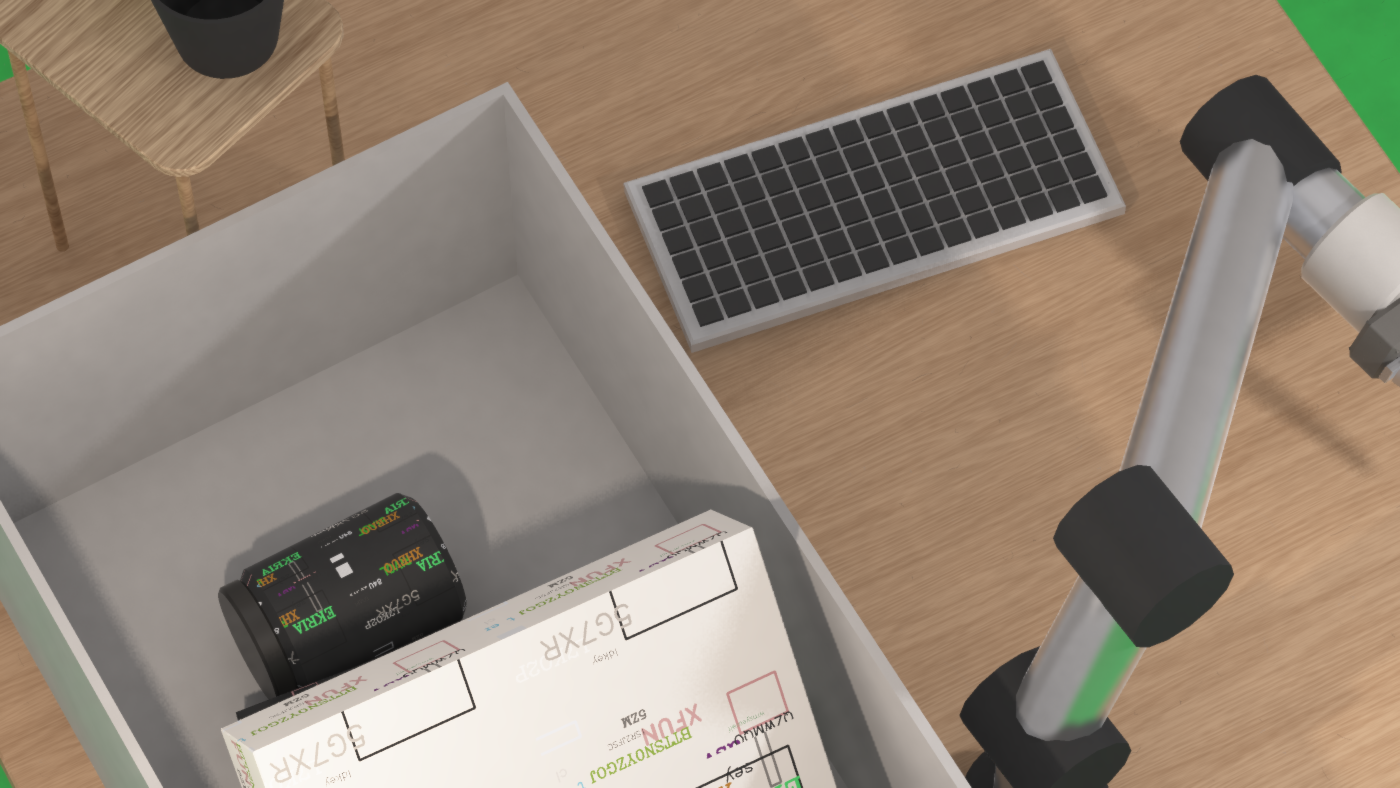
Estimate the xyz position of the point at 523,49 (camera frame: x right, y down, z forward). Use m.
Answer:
(-0.118, -0.230, 3.153)

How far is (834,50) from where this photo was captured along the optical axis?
315.0 cm

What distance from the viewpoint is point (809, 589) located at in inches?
108.24

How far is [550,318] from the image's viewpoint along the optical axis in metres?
3.037

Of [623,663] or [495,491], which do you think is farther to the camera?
[495,491]

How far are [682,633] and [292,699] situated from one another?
0.223 meters

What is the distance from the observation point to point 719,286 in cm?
304.4

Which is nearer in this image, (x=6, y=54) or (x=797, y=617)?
(x=797, y=617)

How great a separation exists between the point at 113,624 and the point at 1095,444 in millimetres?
630

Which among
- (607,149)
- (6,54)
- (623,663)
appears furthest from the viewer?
(6,54)

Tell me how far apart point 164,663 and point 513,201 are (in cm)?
36.3

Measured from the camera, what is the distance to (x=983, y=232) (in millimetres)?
3062

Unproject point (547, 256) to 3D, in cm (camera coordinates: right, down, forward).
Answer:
(-9.6, -8.6, 296.5)

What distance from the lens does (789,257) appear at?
3.054 m

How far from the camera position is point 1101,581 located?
2.613m

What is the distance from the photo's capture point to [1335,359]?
9.954 feet

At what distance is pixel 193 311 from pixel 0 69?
1205 mm
